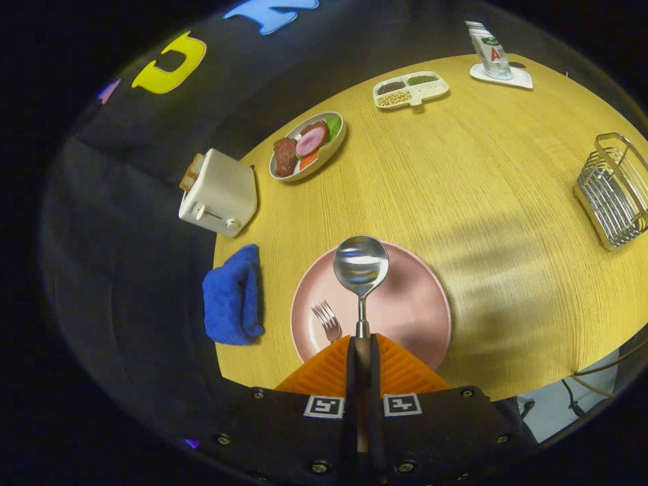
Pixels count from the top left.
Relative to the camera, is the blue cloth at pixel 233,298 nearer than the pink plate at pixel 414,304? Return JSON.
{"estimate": false}
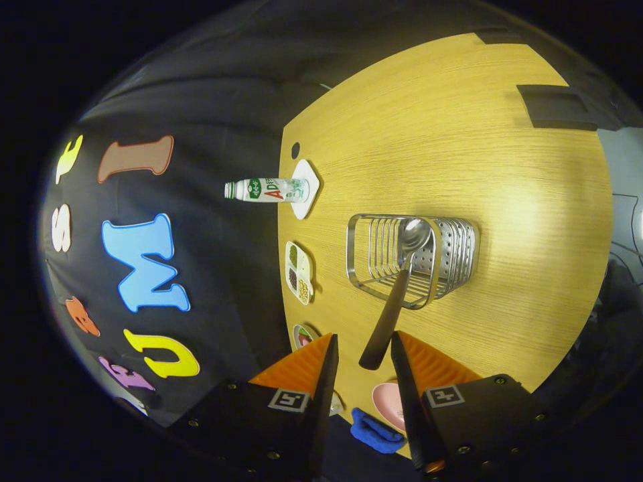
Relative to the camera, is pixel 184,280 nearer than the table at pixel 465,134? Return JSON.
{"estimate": false}
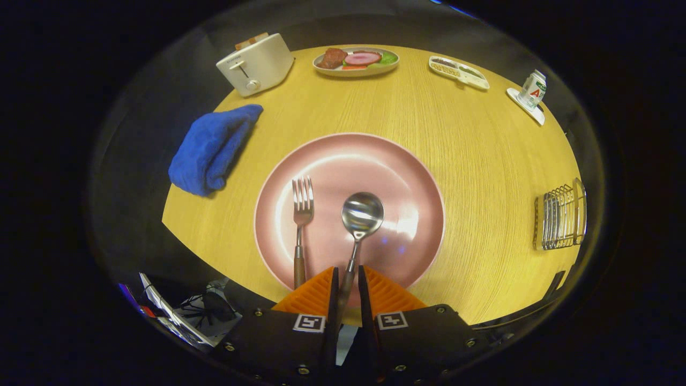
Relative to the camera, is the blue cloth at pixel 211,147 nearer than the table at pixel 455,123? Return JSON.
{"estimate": true}
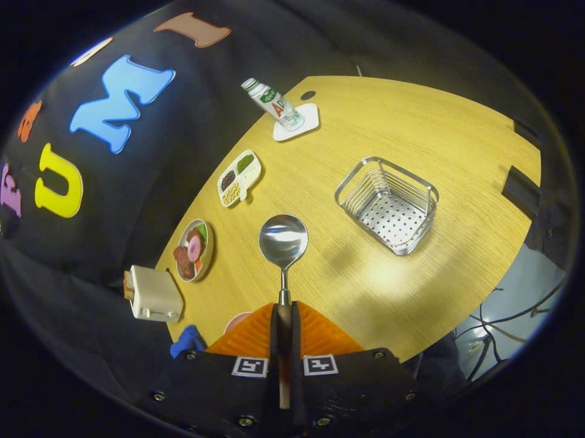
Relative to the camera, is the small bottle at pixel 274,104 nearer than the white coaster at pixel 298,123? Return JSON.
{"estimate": true}
